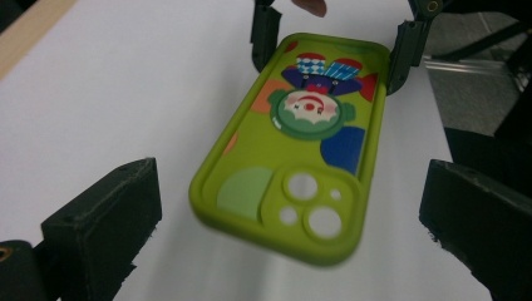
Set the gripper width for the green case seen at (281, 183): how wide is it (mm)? around 75 mm
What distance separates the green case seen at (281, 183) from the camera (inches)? around 4.7 in
